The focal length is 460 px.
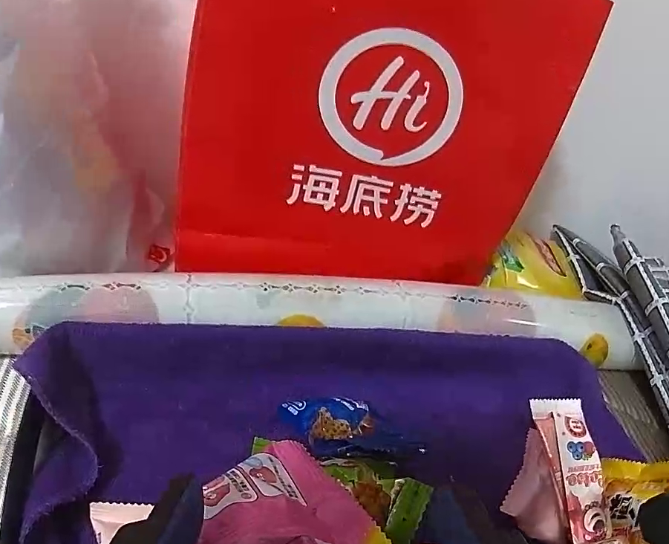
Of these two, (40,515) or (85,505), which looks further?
(85,505)

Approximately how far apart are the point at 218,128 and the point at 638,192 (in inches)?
18.79

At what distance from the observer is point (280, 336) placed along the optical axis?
240 millimetres

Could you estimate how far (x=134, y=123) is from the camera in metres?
0.32

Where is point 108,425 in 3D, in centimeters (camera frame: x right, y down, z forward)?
(-11.1, 7.1, 19.4)

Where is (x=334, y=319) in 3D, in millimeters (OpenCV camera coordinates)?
(0, 26, 253)

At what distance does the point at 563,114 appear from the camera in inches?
10.27

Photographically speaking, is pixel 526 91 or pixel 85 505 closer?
pixel 85 505

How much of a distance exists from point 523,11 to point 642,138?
0.30m

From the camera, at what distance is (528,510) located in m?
0.18

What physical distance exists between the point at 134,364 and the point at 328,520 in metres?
0.14

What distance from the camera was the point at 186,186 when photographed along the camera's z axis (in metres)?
0.26

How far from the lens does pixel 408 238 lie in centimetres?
30.3

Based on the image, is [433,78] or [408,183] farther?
[408,183]

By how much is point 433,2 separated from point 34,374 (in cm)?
27.3

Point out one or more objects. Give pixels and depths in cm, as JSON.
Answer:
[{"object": "purple cloth", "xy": [237, 380], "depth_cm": 23.3}, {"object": "blue cookie packet", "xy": [330, 421], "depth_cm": 21.7}]

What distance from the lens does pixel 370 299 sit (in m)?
0.26

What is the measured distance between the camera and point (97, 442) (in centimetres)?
18.1
